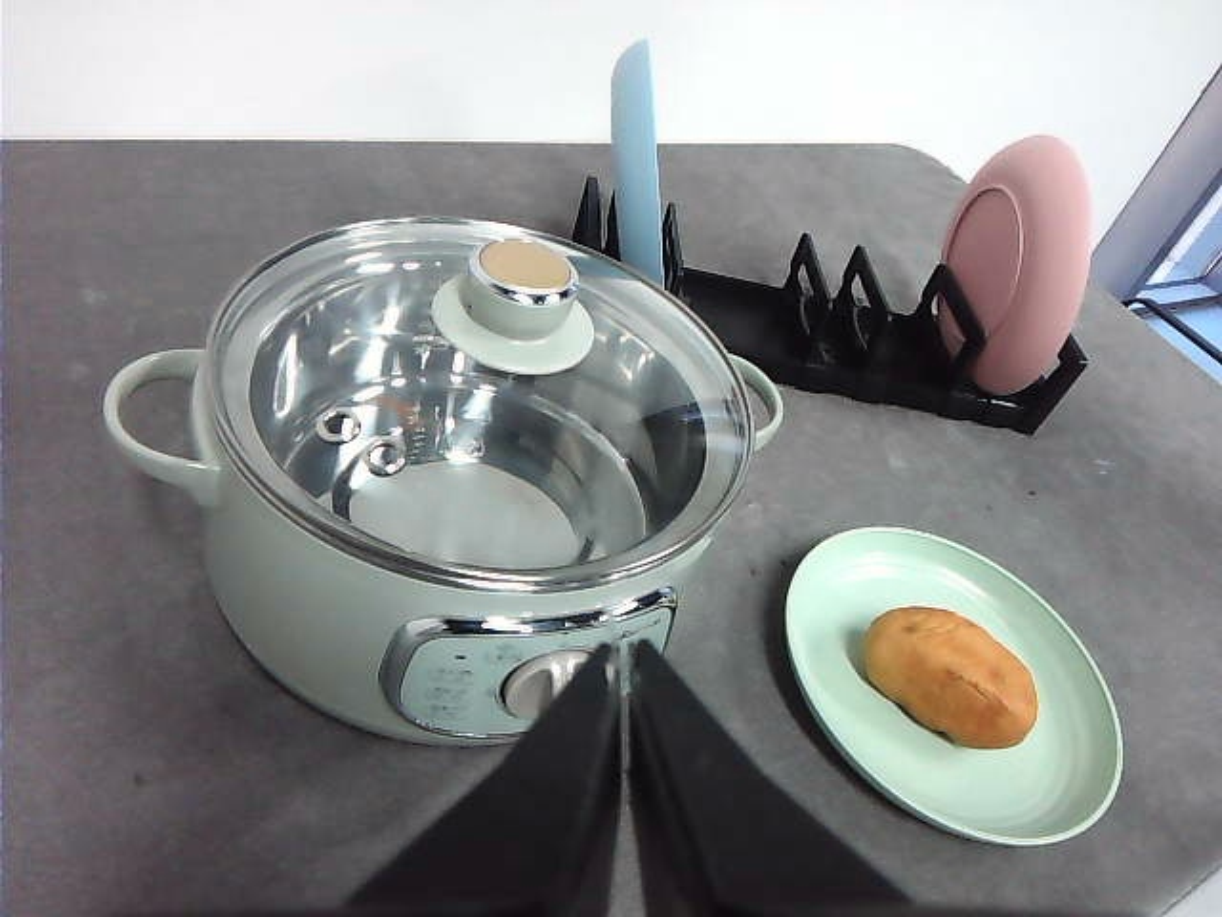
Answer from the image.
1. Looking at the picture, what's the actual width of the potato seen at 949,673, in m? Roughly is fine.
0.06 m
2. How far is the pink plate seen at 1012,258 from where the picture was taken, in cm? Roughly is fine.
64 cm
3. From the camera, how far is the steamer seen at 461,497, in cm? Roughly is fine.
50 cm
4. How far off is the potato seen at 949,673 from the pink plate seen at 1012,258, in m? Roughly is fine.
0.33 m
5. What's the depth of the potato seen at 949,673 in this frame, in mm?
463 mm
